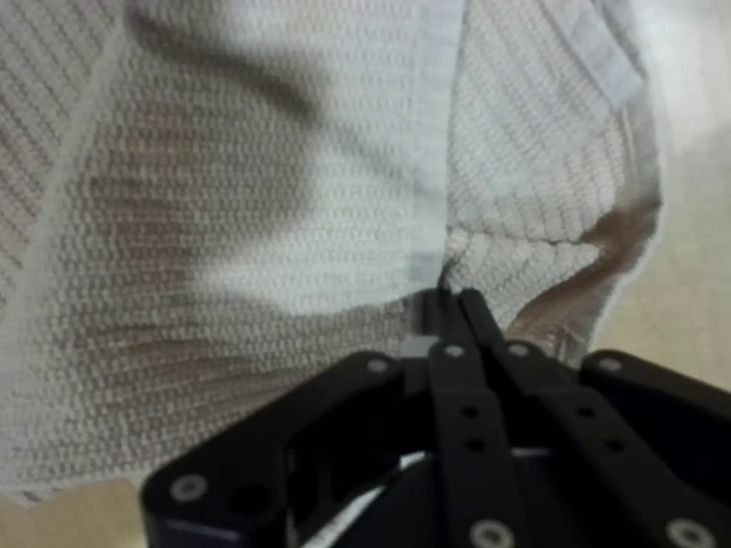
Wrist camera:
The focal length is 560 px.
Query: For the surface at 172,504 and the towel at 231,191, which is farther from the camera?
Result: towel at 231,191
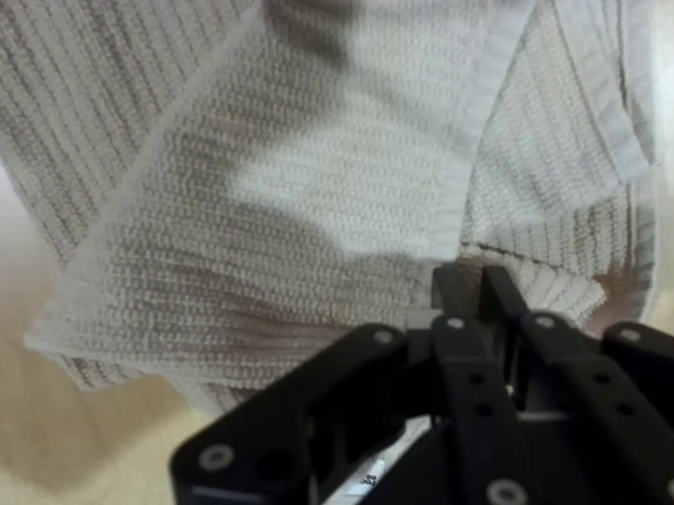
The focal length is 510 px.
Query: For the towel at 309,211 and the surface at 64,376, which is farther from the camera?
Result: surface at 64,376
